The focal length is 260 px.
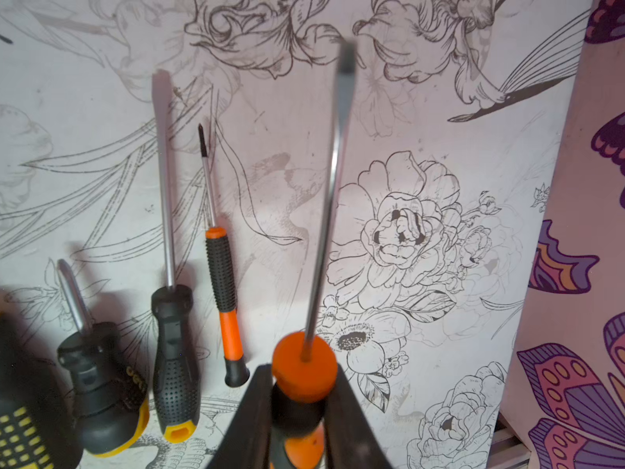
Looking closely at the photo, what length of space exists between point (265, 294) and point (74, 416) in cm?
11.1

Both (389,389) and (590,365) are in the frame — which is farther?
(590,365)

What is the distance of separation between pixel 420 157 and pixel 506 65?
80 millimetres

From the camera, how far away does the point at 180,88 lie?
4.94 inches

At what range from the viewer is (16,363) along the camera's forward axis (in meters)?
0.123

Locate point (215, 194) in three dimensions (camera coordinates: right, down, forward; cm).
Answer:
(-5.5, -2.1, 14.4)

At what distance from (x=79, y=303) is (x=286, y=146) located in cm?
13.1

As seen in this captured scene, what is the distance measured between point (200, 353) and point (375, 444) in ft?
0.453

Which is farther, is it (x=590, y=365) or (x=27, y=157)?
(x=590, y=365)

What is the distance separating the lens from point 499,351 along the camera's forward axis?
0.852 ft

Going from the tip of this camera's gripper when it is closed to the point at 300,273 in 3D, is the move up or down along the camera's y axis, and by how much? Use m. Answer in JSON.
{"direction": "up", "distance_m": 0.025}

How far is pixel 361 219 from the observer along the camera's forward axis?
176mm

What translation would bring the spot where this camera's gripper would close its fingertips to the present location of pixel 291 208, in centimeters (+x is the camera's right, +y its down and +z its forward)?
(-0.8, -6.4, 6.4)

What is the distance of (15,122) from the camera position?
109mm

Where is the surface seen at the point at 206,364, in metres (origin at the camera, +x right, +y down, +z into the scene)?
(-0.071, 0.080, 0.171)

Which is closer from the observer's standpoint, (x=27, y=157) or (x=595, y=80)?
(x=27, y=157)

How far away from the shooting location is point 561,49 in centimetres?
18.9

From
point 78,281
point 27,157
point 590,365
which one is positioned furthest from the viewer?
point 590,365

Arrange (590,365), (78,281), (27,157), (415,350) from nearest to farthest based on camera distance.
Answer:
1. (27,157)
2. (78,281)
3. (415,350)
4. (590,365)

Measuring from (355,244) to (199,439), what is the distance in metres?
0.170

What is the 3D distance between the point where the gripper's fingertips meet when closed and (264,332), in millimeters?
87

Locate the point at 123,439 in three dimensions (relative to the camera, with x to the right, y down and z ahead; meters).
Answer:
(-0.099, 0.100, 0.133)

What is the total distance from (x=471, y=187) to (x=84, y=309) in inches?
9.87

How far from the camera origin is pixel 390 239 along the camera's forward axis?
188 mm

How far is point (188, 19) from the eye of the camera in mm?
119

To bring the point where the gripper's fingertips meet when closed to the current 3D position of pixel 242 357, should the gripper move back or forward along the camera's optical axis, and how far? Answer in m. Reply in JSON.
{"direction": "forward", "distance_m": 0.071}

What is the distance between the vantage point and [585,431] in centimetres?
27.5
